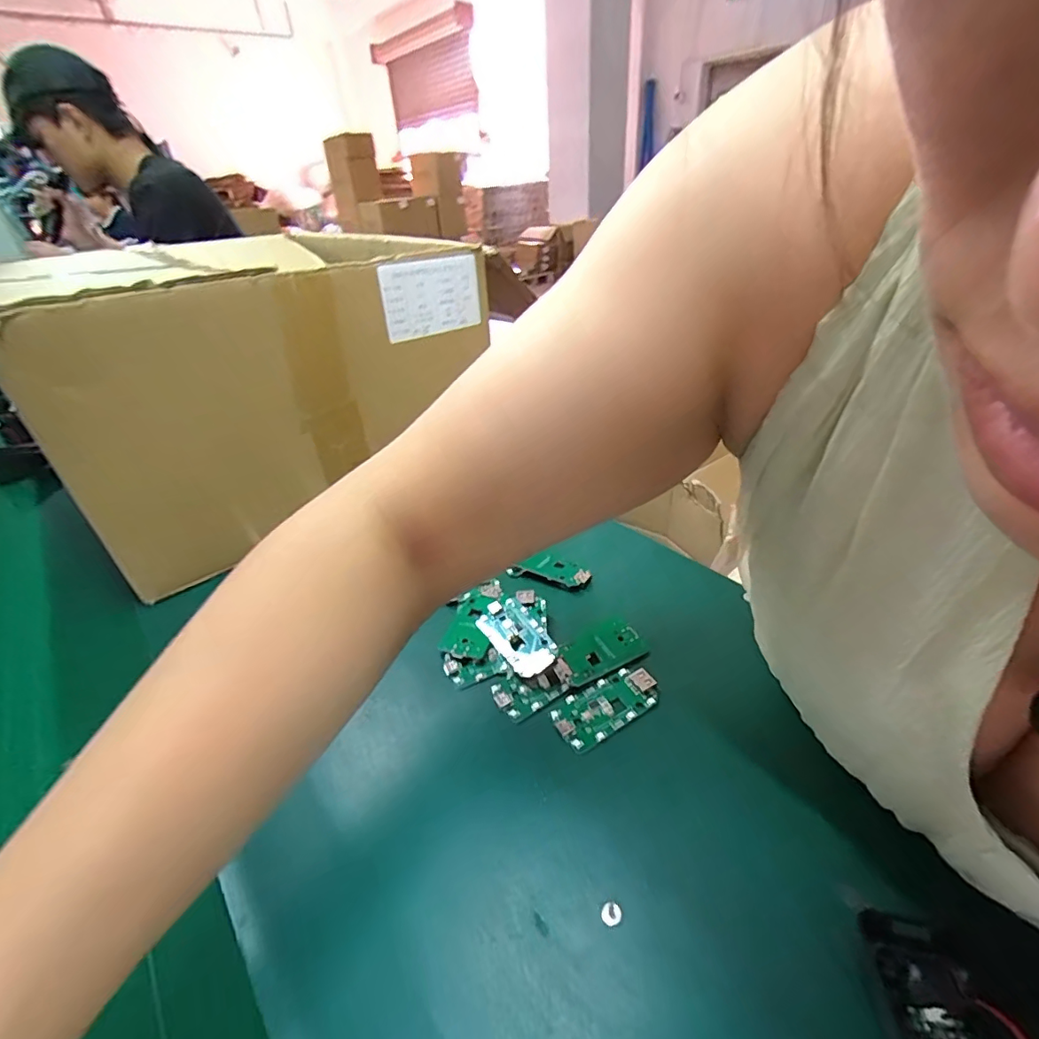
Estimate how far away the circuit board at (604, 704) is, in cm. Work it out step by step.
Edges: (559, 735), (652, 676)
Physical span ≈ 6.3 cm
Apparent span = sqrt((652 - 559)^2 + (735 - 676)^2) = 110 px
Focal length ≈ 510 px
Depth = focal length * physical span / apparent span = 510 * 6.3 / 110 = 29.2 cm
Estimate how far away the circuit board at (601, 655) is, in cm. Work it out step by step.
Edges: (555, 671), (638, 632)
Physical span ≈ 5.8 cm
Apparent span = sqrt((638 - 555)^2 + (671 - 632)^2) = 92 px
Depth = focal length * physical span / apparent span = 510 * 5.8 / 92 = 32.2 cm
